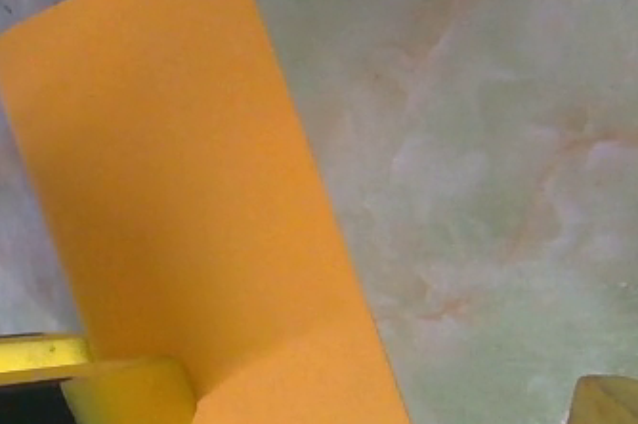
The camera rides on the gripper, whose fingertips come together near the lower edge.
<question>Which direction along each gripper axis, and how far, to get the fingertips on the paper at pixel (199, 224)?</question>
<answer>17 millimeters to the left, 29 millimeters down, 92 millimeters forward</answer>
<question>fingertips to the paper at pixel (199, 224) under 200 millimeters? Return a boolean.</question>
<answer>True</answer>
